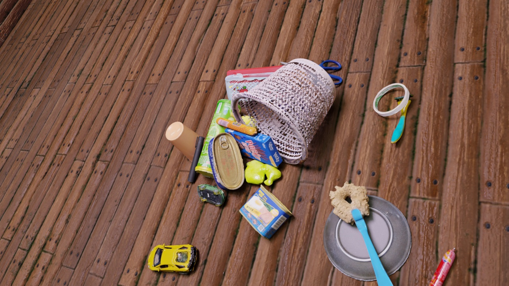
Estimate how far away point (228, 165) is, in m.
0.92
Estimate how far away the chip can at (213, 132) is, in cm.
101.1
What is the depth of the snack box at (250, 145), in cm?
93.1
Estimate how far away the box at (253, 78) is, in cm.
103.2
